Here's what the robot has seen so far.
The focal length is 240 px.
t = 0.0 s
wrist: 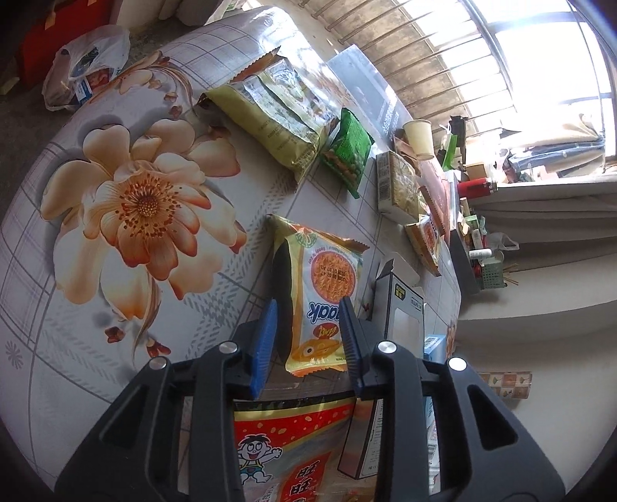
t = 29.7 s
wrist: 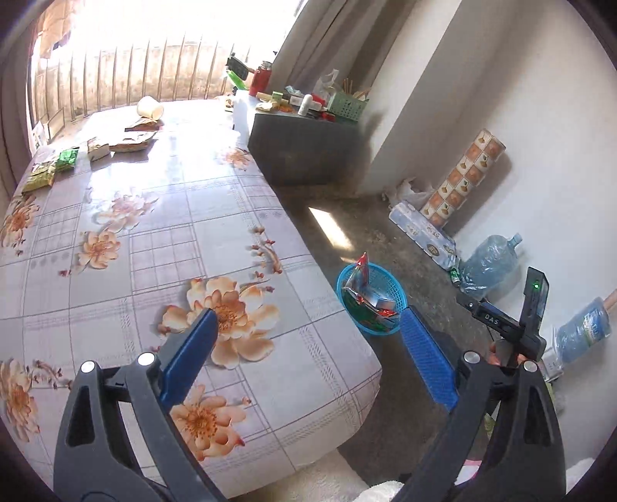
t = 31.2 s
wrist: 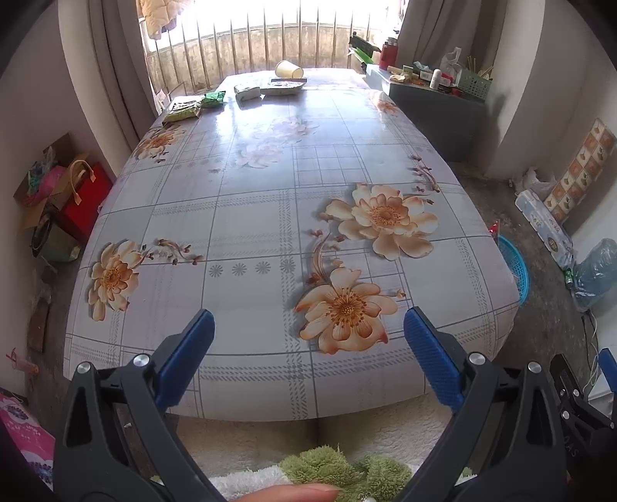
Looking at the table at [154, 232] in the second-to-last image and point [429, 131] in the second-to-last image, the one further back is point [429, 131] in the second-to-last image.
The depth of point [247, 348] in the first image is 8 cm.
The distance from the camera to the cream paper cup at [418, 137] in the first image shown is 44 cm.
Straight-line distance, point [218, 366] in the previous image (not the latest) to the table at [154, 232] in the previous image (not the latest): 21 cm.
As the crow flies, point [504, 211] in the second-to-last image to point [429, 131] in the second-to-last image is 69 cm.
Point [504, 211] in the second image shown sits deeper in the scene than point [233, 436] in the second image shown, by 93 cm.
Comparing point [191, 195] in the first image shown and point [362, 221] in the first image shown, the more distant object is point [362, 221] in the first image shown.
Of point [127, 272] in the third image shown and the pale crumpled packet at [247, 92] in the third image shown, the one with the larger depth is the pale crumpled packet at [247, 92] in the third image shown.
